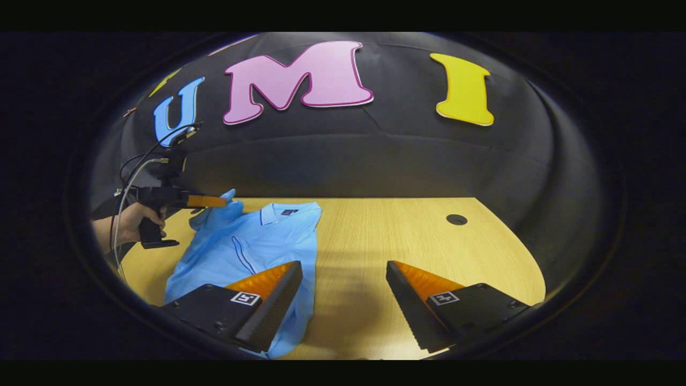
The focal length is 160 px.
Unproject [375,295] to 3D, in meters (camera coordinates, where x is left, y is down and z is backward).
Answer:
(-0.048, 0.149, -0.199)

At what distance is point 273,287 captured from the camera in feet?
0.300

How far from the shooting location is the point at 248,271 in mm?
240

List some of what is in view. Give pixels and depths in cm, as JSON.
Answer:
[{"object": "table", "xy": [407, 235], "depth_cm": 32.1}]

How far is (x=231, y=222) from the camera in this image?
1.203 ft

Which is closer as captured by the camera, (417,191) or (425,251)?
(425,251)

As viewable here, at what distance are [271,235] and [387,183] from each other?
0.351 m

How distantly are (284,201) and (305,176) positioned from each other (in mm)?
129

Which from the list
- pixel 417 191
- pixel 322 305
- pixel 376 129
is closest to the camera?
pixel 322 305

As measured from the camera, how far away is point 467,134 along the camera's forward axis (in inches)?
11.61

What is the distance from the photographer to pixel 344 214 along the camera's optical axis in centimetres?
42.0

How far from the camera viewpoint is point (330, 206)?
0.465 metres

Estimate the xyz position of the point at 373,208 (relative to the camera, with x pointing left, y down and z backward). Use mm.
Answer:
(-82, 9, -437)

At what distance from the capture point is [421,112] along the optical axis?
0.285 metres

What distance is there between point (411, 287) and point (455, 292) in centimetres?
3.5

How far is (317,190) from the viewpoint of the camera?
50.4cm

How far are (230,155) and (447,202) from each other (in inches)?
28.62

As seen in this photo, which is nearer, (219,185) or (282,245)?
(282,245)
